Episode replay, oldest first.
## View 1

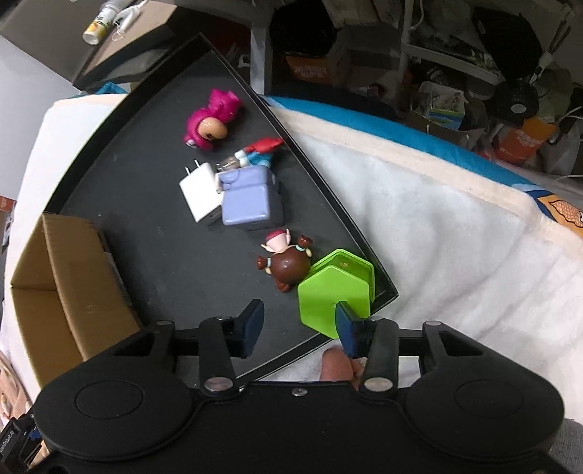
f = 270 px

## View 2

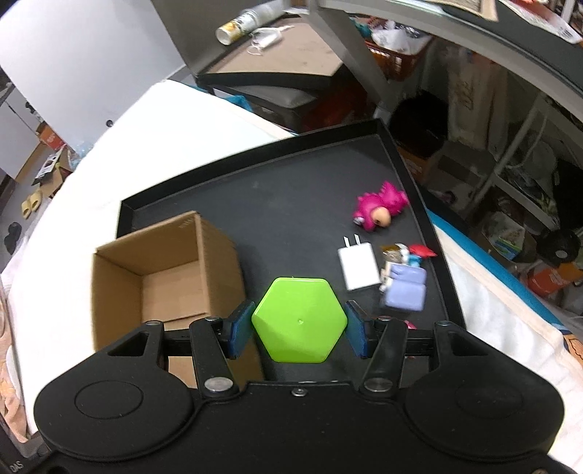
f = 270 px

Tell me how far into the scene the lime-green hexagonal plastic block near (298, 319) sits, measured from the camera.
Around 11.7 centimetres.
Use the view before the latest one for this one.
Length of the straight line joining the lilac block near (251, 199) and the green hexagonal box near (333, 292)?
Straight line: 8.4 centimetres.
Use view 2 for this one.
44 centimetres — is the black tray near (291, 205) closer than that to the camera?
Yep.
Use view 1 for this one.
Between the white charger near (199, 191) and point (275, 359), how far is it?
About 15.4 centimetres, straight-line.
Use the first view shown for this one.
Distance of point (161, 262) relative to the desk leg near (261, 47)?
Roughly 49.3 centimetres.
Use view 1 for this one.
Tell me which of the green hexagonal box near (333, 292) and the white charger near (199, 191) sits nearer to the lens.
The green hexagonal box is closest.
